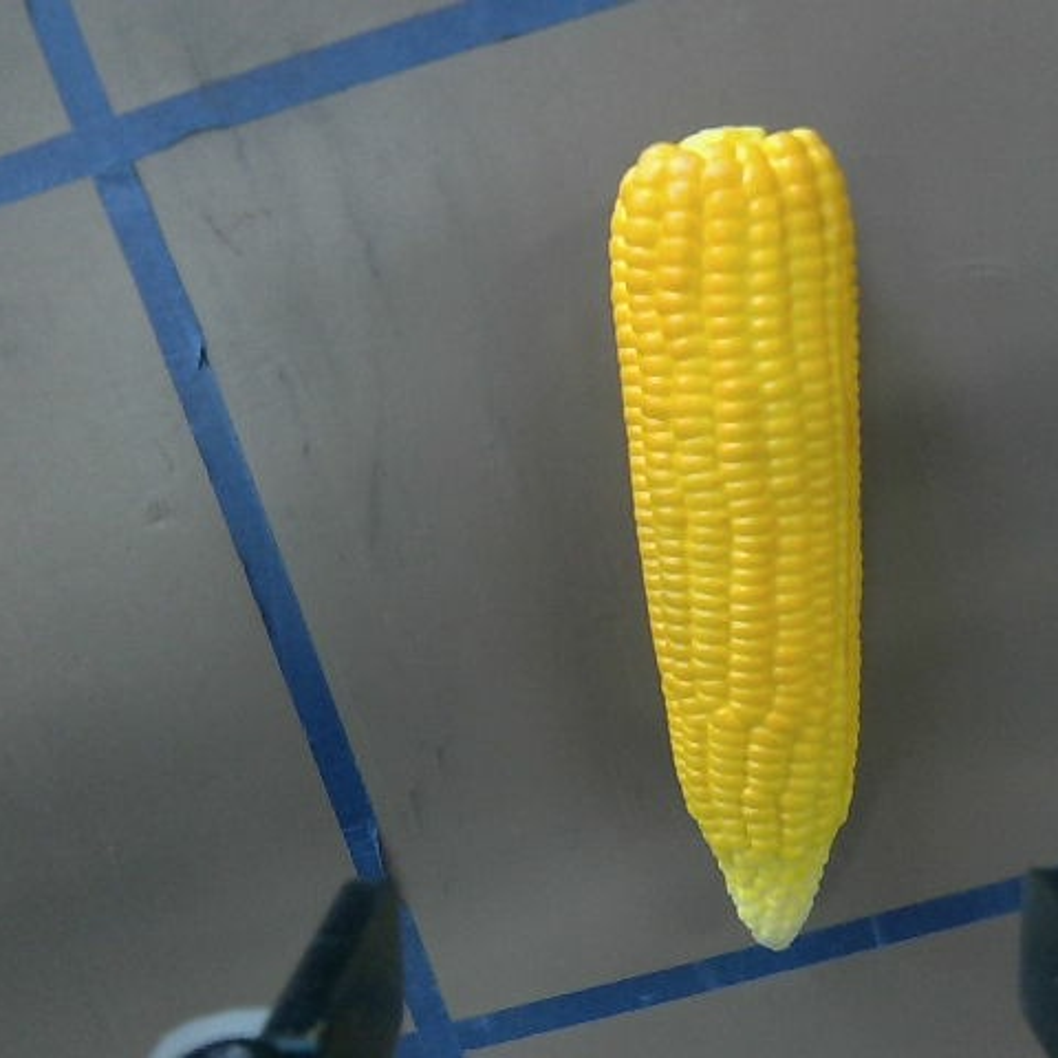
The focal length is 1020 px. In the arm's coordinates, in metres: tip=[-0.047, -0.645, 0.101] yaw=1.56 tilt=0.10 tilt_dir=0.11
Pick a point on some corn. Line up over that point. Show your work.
Corn: at (732, 221)
Going straight down, the gripper lands at: (676, 739)
Error right in the image ~ 0.009 m
Error up in the image ~ 0.107 m
Image right, in the arm's axes = (cos(yaw), sin(yaw)) = (cos(1.56), sin(1.56)) = (0.011, 1.000)
Image up, in the arm's axes = (-sin(yaw), cos(yaw)) = (-1.000, 0.011)
Move = error right * image right + error up * image up = 0.009 * (0.011, 1.000) + 0.107 * (-1.000, 0.011) = (-0.107, 0.010) m
Goal = tip + move = (-0.047, -0.645) + (-0.107, 0.010) = (-0.154, -0.635) m
Length of the move = sqrt((-0.107)**2 + 0.010**2) = 0.107 m
Lined up to begin with (within 0.02 m)? 0.107 >= 0.02, so no
